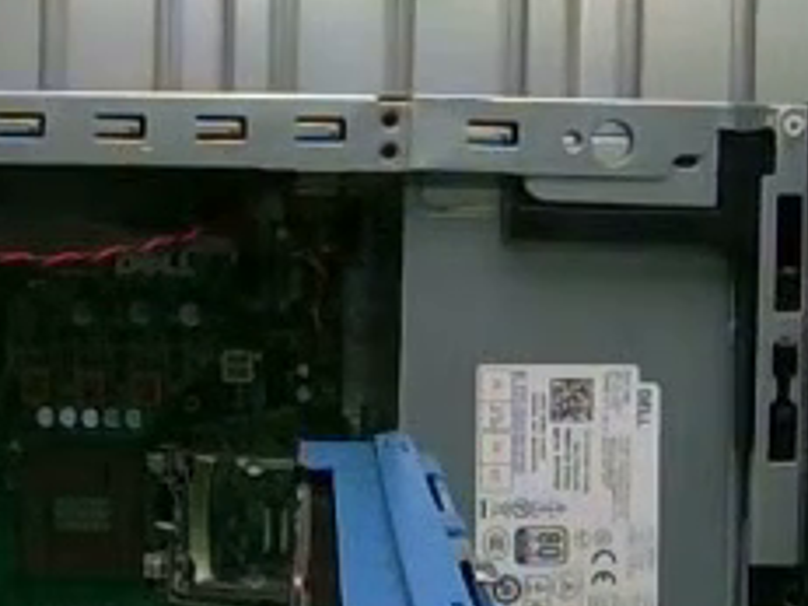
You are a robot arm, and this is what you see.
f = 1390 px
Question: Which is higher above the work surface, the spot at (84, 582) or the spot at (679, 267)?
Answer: the spot at (679, 267)

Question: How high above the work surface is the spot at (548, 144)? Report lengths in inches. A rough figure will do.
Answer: 7 inches

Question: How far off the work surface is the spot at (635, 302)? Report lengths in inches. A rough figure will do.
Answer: 6 inches

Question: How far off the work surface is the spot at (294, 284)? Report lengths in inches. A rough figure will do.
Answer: 1 inch

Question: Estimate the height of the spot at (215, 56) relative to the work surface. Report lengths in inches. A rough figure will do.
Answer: 0 inches

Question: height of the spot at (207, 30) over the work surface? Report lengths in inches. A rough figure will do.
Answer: 0 inches

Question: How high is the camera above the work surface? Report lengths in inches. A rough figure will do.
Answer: 19 inches

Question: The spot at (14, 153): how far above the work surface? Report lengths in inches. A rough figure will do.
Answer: 7 inches

